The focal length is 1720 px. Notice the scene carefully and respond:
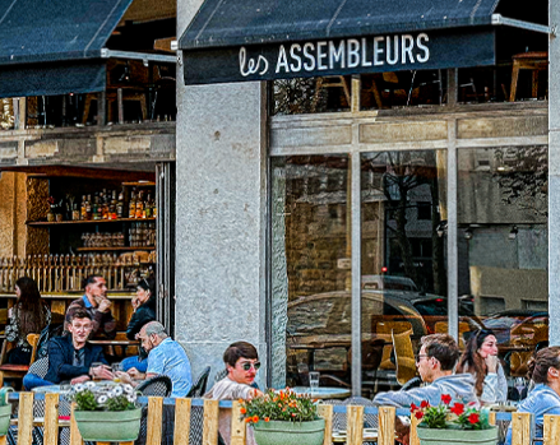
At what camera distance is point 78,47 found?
47.4 ft

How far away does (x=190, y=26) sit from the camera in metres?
14.1

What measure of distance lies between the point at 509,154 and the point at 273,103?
7.61 ft

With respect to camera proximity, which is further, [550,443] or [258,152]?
[258,152]

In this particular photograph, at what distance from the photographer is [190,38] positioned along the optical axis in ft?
45.5

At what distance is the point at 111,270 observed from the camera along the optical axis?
17.8 m

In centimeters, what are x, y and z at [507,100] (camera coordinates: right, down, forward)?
(185, -100, 1400)

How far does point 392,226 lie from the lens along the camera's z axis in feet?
47.5

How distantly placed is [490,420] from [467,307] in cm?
510

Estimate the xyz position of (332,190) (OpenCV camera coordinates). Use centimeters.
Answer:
(45, -28, 1484)

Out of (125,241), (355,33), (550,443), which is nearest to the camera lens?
(550,443)

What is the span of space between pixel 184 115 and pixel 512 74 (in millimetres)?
3090

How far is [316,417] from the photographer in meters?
9.42

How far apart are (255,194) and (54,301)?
4.17m

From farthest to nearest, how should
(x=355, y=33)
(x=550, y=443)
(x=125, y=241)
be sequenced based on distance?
(x=125, y=241)
(x=355, y=33)
(x=550, y=443)

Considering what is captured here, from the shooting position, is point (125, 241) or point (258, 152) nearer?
point (258, 152)

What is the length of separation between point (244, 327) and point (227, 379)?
3.88m

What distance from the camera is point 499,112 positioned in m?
14.0

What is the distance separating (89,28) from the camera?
578 inches

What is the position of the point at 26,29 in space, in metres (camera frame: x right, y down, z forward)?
(-2.24, -1.70, 15.13)

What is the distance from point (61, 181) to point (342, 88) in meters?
4.82

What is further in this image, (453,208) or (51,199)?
(51,199)

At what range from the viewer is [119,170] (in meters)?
17.4
